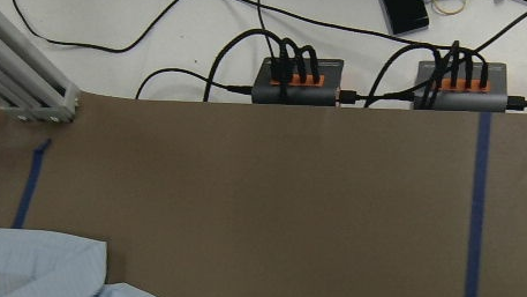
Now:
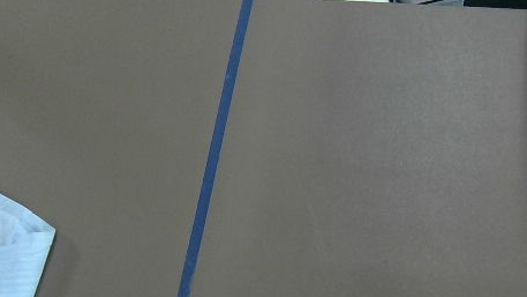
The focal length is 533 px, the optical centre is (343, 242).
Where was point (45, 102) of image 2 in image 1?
[272, 235]
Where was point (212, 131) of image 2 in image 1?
[465, 268]
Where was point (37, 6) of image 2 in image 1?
[249, 128]
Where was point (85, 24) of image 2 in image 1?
[305, 148]
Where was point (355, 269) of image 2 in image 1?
out of view
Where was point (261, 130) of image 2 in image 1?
[521, 266]
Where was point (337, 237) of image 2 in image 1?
out of view
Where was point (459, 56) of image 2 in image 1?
out of view
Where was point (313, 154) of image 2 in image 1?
out of view
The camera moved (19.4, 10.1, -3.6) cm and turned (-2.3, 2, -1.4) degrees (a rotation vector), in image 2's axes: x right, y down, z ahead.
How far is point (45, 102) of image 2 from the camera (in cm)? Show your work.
Match in image 1: (272, 235)
Lens distortion: small
Without the rotation = (272, 235) rotated by (2.3, -2, 1.4) degrees = (253, 212)
Parallax in x = 253 - 45 = 208 px
Pixels from centre = 253 - 343 = -90 px
Depth = (focal length · move right - pixels from centre · move ahead) / parallax = (533 · 19.4 - (-90) · (-3.6)) / 208 = (10340.2 - 324) / 208 = 10016.2 / 208 = 48.2 cm
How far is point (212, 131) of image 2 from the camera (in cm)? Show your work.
Match in image 1: (465, 268)
Lens distortion: small
Without the rotation = (465, 268) rotated by (2.3, -2, 1.4) degrees = (445, 249)
Parallax in x = 445 - 212 = 233 px
Pixels from centre = 445 - 343 = 102 px
Depth = (focal length · move right - pixels from centre · move ahead) / parallax = (533 · 19.4 - 102 · (-3.6)) / 233 = (10340.2 - (-367.2)) / 233 = 10707.4 / 233 = 46.0 cm
